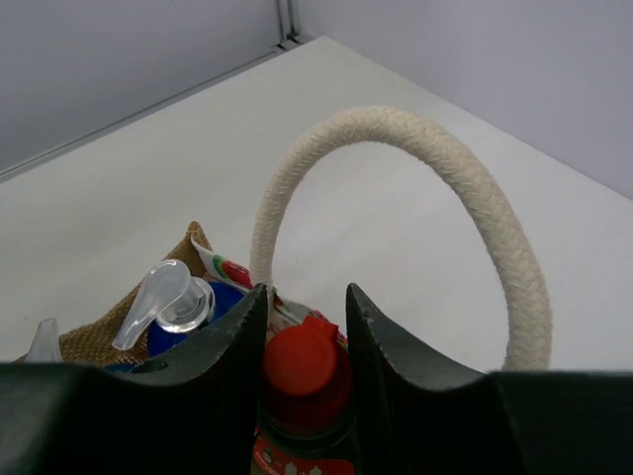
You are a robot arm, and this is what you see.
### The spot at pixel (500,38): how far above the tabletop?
9.8 centimetres

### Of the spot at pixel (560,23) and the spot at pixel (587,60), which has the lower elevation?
the spot at pixel (587,60)

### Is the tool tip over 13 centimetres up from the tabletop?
yes

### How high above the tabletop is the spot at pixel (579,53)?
11.2 centimetres

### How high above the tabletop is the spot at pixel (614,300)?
0.0 centimetres

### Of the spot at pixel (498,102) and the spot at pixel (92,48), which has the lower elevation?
the spot at pixel (498,102)

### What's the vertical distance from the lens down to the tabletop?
31.0 centimetres

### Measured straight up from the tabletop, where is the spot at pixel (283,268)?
0.0 centimetres

